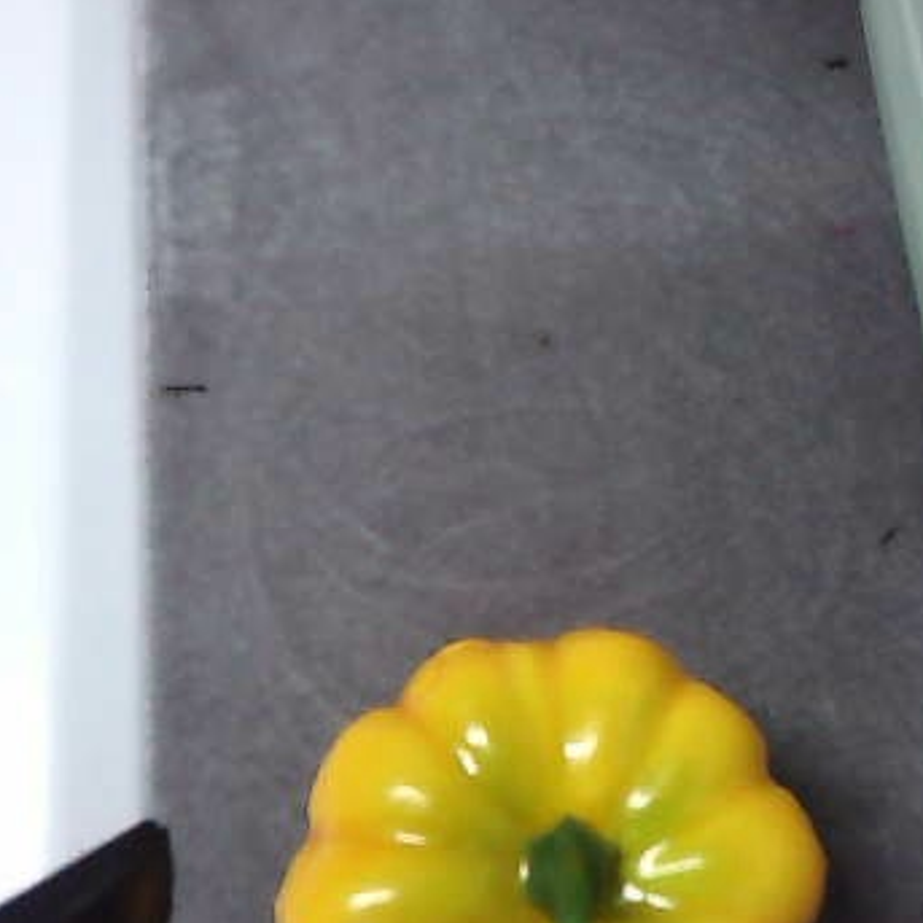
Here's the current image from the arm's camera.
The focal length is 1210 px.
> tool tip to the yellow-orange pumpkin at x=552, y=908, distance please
41 millimetres
